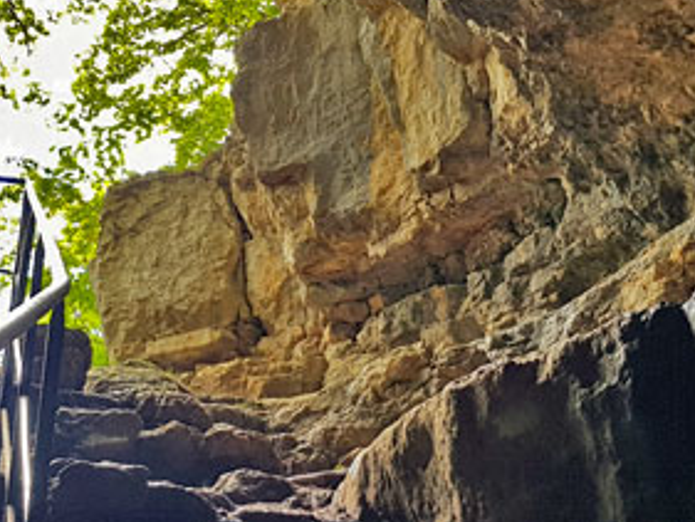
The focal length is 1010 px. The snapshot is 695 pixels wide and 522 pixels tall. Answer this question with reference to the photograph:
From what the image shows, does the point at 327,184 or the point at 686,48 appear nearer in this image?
the point at 686,48

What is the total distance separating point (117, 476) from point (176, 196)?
21.7 ft

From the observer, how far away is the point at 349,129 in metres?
8.12

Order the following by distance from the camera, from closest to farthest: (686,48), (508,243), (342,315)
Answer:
(686,48) → (508,243) → (342,315)

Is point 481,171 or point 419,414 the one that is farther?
point 481,171

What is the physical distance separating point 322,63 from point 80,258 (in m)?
7.22

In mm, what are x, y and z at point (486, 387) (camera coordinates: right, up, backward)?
(455, -416, -3333)

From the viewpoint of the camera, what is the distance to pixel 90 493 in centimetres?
374

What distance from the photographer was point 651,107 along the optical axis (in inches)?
207

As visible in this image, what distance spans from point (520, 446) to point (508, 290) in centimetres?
310

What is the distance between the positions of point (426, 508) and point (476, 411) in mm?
458

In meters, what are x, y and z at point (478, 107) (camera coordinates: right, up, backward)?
(0.86, 1.00, -6.68)

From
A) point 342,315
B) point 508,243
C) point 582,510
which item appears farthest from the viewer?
point 342,315

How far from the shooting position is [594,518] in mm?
2931

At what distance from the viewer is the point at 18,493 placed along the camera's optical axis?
8.50ft

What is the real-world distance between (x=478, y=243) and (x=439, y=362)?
1.43 meters

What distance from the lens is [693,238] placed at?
4.28 metres

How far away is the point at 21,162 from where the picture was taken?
11147 millimetres

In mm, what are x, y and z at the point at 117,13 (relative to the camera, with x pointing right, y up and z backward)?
(-2934, 3149, -12872)

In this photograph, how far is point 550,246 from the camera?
6.06m

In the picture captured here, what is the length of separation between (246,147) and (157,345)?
6.69 ft

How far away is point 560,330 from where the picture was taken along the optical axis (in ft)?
16.1

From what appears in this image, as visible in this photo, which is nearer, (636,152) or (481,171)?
(636,152)
